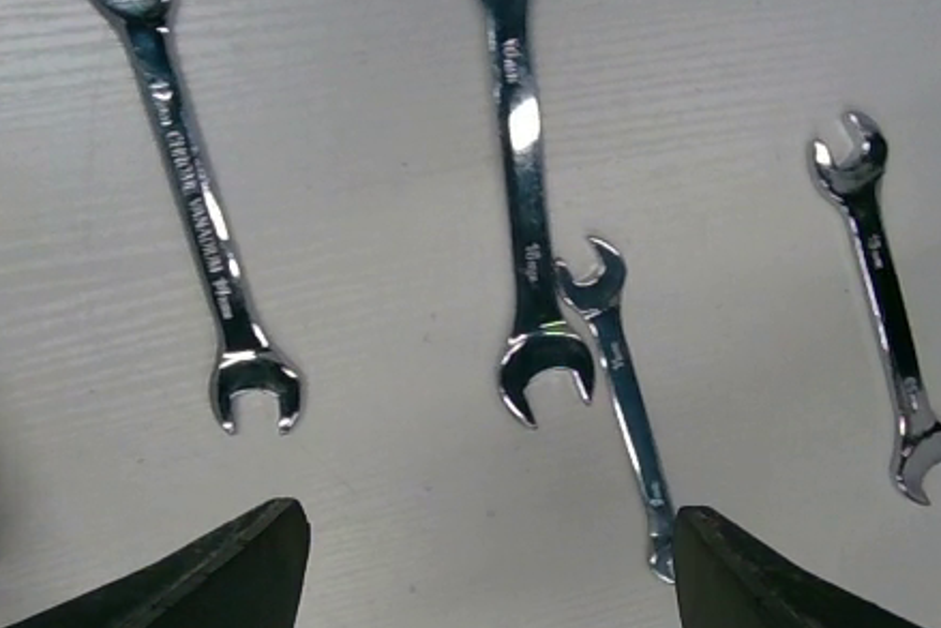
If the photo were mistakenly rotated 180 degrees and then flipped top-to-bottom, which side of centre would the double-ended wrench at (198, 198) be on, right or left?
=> right
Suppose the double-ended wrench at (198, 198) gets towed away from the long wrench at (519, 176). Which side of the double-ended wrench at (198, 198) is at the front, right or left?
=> left
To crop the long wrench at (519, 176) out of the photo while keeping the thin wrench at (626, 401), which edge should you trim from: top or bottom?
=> top
